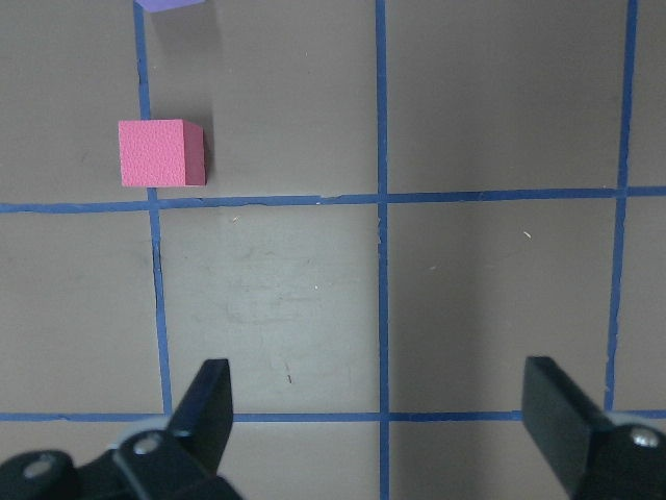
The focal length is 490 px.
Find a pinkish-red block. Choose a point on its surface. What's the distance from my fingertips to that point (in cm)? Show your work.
Where the fingertips would meet: at (376, 366), depth ≈ 15.9 cm
Pinkish-red block: at (160, 150), depth ≈ 44.2 cm
Ahead = object depth − fingertip depth = 44.2 − 15.9 = 28.3 cm
Right of the fingertips ≈ -17.6 cm
Down from the fingertips ≈ -12.7 cm
Straight-line distance = √(ahead² + right² + down²) = √(28.3² + (-17.6)² + (-12.7)²) = 35.7 cm
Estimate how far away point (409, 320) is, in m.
0.516
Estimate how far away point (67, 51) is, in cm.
49.0
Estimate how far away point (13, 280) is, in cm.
52.7
